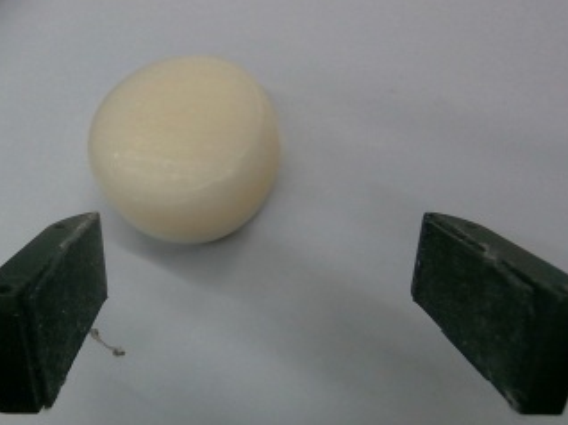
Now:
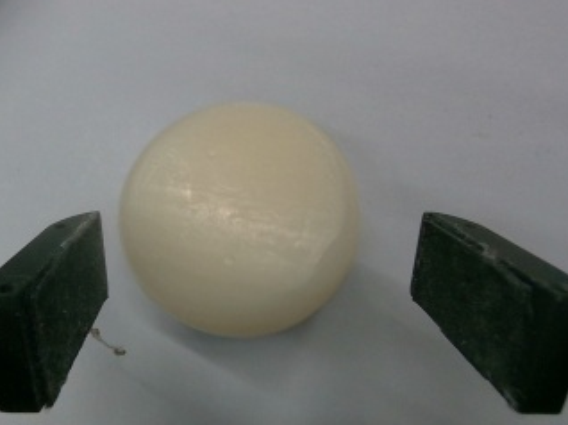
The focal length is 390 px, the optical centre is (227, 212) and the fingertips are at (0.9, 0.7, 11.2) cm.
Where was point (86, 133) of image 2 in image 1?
[70, 100]
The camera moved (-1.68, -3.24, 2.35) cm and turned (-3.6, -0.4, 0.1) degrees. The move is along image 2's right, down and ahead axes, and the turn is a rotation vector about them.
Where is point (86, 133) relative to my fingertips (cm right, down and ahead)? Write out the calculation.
Match in image 1: (70, 100)
Lens distortion: small
Corrected for the turn = (70, 100) rotated by (3.6, 0.4, -0.1) degrees = (70, 74)
Shift in y = 74 - 133 = -59 px
Pixels from centre = 74 - 212 = -138 px
Depth = (focal length * move down - pixels from centre * move ahead) / shift = (390 * (-3.24) - (-138) * 2.35) / (-59) = (-1263.6 - (-324.3)) / (-59) = -939.3 / (-59) = 15.9 cm
Right of the camera = (x - centre x) * depth / focal length = (86 - 227) * 15.9 / 390 = -5.7 cm
Down from the camera = (y - centre y) * depth / focal length = (133 - 212) * 15.9 / 390 = -3.2 cm
Offset = (right, down, depth) - fingertips = (-5.7, -3.2, 15.9) - (0.9, 0.7, 11.2) = (-6.6, -3.9, 4.7) cm
Between the fingers? no
